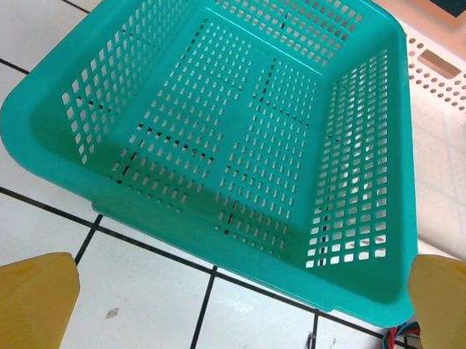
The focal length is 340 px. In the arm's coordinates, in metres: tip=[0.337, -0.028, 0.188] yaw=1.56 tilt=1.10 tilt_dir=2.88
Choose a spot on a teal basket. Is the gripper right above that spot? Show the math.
Teal basket: pixel (223, 112)
Spot straight below the gripper: (131, 326)
Gap right in the image ≈ 0.059 m
Gap up in the image ≈ 0.202 m
Image right, in the arm's axes = (cos(yaw), sin(yaw)) = (cos(1.56), sin(1.56)) = (0.011, 1.000)
Image up, in the arm's axes = (-sin(yaw), cos(yaw)) = (-1.000, 0.011)
Move = gap right · image right + gap up · image up = 0.059 · (0.011, 1.000) + 0.202 · (-1.000, 0.011) = (-0.201, 0.061) m
Target = tip + move = (0.337, -0.028) + (-0.201, 0.061) = (0.136, 0.033) m
Length of the move = √((-0.201)² + 0.061²) = 0.210 m
Lined up (within 0.02 m)? 0.210 ≥ 0.02, so no
